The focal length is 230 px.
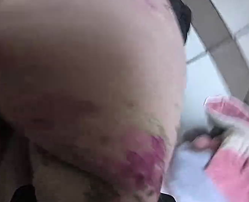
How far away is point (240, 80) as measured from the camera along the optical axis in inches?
77.06

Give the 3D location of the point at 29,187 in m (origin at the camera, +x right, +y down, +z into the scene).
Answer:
(-0.041, 0.039, 0.091)

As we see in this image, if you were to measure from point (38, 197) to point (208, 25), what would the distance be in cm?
215.2

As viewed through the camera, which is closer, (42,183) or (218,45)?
(42,183)

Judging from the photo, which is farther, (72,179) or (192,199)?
(192,199)

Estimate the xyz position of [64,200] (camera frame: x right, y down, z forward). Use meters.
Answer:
(-0.022, 0.038, 0.080)

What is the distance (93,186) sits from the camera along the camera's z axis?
0.259ft

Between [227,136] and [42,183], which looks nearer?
[42,183]

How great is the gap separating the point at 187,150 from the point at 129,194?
1.369ft

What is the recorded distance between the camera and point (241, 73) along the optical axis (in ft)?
6.385

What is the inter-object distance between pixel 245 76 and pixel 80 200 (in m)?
2.206

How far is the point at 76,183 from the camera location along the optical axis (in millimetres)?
81

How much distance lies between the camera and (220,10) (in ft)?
6.362

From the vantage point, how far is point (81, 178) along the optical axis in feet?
0.266

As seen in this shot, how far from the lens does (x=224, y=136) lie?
45.9 centimetres

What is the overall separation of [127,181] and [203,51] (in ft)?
6.844

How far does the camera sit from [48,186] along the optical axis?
0.083 metres
